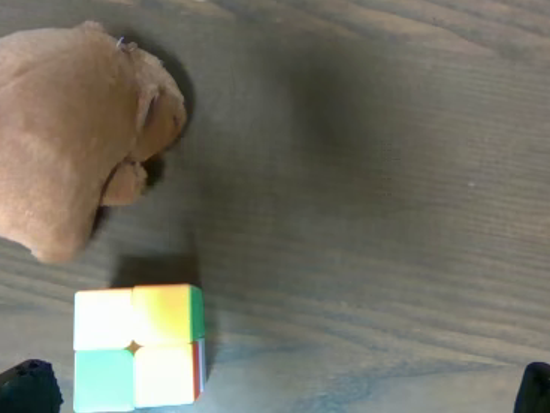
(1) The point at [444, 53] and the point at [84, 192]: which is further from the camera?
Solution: point at [444, 53]
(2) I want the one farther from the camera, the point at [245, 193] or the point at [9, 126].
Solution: point at [245, 193]
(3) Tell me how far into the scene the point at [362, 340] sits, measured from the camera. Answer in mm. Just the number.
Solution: 255
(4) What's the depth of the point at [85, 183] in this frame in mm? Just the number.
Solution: 208
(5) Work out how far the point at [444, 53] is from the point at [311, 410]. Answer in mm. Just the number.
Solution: 219
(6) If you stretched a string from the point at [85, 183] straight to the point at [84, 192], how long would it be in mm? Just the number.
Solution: 4
